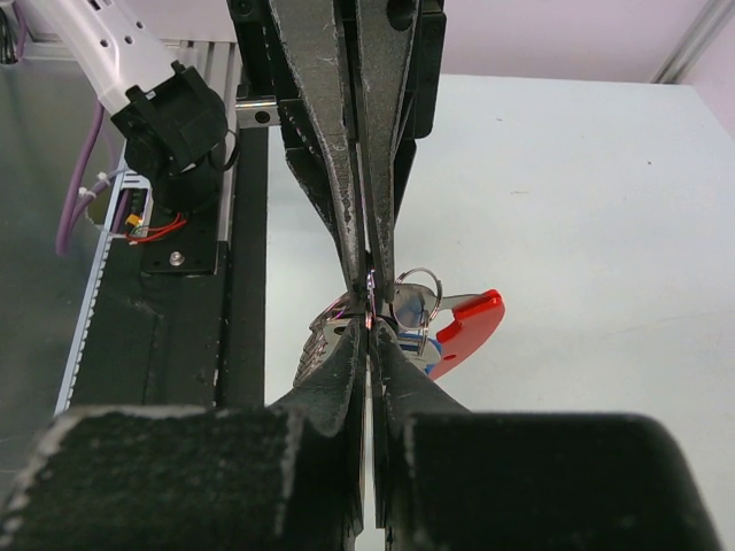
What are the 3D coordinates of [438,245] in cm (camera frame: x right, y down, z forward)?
(7.6, -3.8, 52.1)

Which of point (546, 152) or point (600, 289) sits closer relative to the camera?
point (600, 289)

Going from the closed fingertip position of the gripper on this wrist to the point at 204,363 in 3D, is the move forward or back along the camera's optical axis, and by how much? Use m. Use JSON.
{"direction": "forward", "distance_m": 0.258}

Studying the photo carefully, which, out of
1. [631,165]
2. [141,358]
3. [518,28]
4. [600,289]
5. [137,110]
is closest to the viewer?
[137,110]

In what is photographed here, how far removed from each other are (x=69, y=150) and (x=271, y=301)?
315 millimetres

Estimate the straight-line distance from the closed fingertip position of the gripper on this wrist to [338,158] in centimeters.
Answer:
5.5

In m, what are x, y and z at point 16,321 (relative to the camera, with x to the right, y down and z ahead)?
(-0.329, 0.040, 0.409)

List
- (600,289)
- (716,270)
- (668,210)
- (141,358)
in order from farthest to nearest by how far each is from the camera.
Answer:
(668,210) → (716,270) → (600,289) → (141,358)

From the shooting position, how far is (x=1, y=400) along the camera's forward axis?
0.373m

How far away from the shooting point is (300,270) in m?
0.480

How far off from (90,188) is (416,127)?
46.9 cm

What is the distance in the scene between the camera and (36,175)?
0.499m

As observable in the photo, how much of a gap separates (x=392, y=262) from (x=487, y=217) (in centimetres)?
43.7

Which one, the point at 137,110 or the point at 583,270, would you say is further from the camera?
the point at 583,270

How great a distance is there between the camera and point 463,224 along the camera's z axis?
0.543 metres

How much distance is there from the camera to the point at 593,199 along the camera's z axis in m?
0.595

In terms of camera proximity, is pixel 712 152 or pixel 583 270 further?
pixel 712 152

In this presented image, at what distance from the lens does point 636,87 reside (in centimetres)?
74.7

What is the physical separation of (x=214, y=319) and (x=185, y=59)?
0.430m

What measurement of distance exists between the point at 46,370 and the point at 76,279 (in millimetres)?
93

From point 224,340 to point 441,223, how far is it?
27.9 centimetres

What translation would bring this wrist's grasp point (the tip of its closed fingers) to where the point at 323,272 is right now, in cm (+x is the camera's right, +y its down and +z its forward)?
(-5.2, -2.3, 33.2)

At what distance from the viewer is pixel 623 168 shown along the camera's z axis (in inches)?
24.99

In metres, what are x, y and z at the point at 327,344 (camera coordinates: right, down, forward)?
(-0.017, 0.025, 0.171)

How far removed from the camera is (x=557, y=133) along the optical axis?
0.658 metres

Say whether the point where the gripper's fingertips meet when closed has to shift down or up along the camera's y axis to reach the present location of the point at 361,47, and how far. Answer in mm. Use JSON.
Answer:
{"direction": "up", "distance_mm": 83}

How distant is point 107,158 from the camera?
52.5cm
